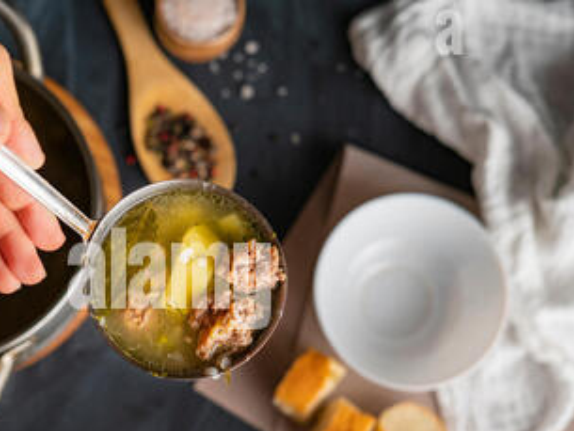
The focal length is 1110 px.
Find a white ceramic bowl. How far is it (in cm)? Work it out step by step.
Pixel: (411, 290)
Edge pixels: (375, 200), (446, 381)
Apparent span = √((446 − 375)² + (381 − 200)²) = 194 px
Actual span ≈ 12.1 cm
Distance from the camera = focal length × actual span / apparent span = 1110 × 12.1 / 194 = 69.2 cm
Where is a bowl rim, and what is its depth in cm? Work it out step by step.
Pixel: (490, 253)
Edge pixels: (390, 194), (435, 388)
Apparent span = √((435 − 390)² + (388 − 194)²) = 199 px
Actual span ≈ 12.0 cm
Distance from the camera = focal length × actual span / apparent span = 1110 × 12.0 / 199 = 66.9 cm
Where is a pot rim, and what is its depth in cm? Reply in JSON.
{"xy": [10, 341], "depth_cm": 56.7}
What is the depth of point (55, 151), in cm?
60.1
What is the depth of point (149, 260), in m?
0.523
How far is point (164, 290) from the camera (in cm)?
52.3
